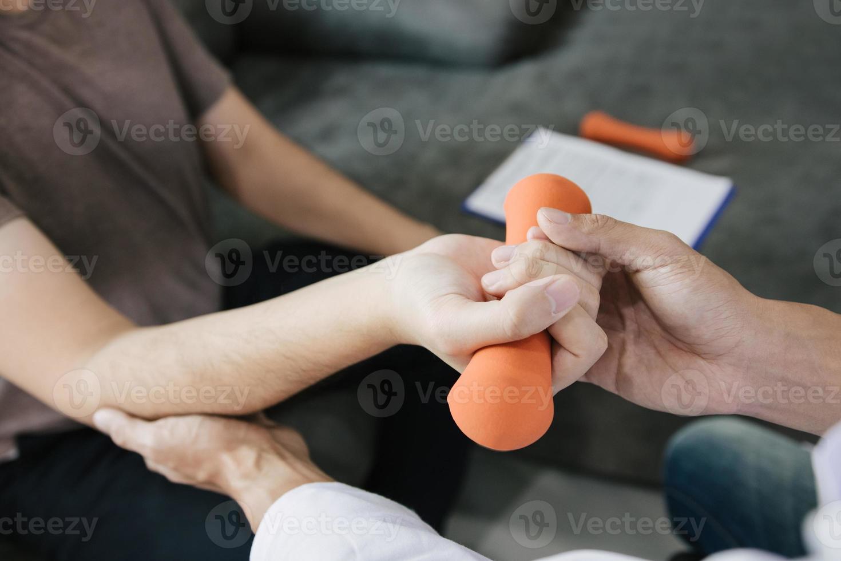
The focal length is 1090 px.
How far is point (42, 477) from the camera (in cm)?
91.8
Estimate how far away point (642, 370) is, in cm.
82.1
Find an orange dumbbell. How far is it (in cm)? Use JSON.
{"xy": [520, 365], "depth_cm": 68.0}
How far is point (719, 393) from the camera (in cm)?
81.2
